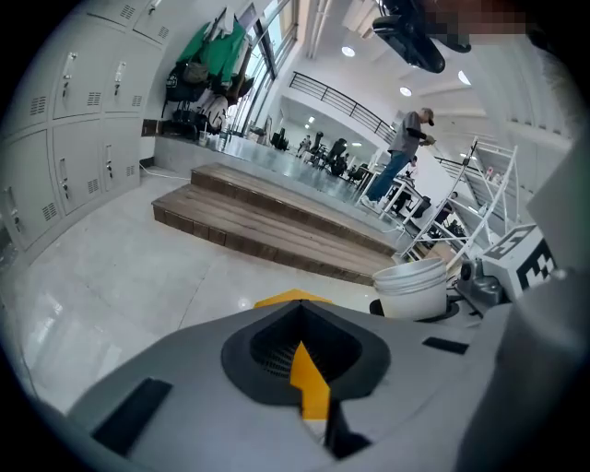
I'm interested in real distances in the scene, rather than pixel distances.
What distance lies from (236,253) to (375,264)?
3.133ft

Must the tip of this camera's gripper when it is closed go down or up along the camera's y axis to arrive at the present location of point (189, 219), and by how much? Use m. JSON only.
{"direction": "up", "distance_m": 0.122}

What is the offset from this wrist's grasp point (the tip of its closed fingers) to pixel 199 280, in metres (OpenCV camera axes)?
(-0.386, 0.127, 0.351)

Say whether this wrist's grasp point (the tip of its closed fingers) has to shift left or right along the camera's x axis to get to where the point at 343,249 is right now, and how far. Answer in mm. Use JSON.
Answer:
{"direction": "right", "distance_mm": 311}

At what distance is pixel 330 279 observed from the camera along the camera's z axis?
782 millimetres

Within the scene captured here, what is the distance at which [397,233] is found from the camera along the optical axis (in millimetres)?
1505

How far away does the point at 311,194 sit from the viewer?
122.7 cm

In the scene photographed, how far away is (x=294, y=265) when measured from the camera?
0.729m

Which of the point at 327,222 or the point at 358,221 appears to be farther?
the point at 358,221

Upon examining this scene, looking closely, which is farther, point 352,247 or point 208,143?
point 208,143

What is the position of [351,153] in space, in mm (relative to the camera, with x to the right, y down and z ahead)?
(2632, -3910, 5919)

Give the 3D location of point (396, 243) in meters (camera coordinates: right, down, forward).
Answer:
(1.302, 0.126, 1.590)

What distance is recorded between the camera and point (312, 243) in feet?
2.703

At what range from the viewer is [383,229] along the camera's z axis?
145.1 centimetres

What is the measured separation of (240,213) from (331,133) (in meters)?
6.930

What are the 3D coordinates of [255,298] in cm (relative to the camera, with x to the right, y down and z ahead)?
(-16.6, 25.7, 51.7)

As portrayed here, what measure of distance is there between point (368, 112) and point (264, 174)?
7585mm

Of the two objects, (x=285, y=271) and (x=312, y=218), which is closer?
(x=285, y=271)

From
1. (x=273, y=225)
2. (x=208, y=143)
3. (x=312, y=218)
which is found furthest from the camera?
(x=208, y=143)

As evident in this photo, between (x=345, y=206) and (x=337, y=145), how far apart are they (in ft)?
11.295

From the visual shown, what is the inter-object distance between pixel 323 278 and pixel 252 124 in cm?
551.6

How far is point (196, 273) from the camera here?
478 millimetres

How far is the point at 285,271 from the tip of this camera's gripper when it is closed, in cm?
61.0

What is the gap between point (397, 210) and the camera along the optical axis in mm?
4533

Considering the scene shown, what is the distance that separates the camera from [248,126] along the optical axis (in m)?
3.871

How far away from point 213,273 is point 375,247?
1.211 meters

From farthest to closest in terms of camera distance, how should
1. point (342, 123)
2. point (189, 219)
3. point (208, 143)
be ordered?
point (342, 123)
point (208, 143)
point (189, 219)
